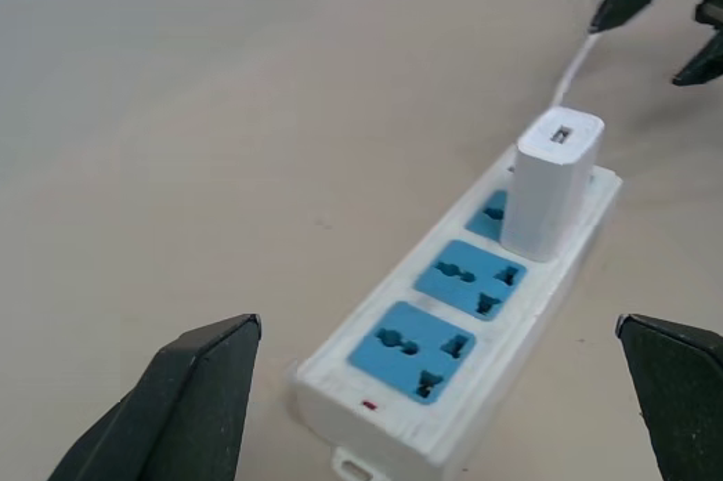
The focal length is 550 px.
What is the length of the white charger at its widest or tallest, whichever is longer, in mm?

57

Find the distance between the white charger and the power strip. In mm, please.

63

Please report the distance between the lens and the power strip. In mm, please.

190

